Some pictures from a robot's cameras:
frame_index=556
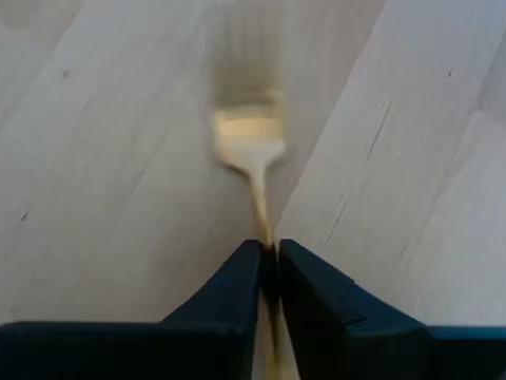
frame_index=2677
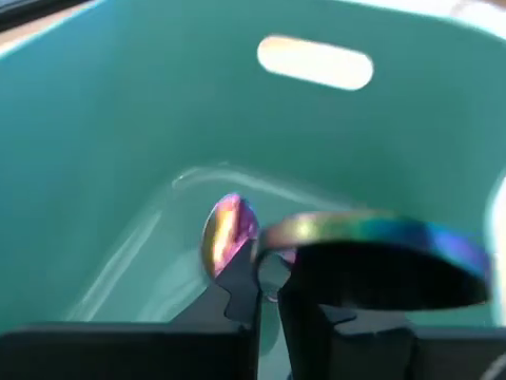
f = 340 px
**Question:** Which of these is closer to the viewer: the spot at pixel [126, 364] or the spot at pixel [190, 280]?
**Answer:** the spot at pixel [126, 364]

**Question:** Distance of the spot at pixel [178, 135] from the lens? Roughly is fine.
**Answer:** 217 mm

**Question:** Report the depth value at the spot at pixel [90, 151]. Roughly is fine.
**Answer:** 162 mm

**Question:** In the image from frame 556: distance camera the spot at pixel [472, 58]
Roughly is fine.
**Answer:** 121 mm

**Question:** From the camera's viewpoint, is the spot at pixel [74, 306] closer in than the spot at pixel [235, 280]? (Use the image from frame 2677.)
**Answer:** no

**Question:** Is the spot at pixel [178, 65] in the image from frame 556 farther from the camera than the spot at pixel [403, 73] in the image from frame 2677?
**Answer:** no

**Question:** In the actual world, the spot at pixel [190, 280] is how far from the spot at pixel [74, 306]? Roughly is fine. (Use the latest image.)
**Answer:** 63 mm

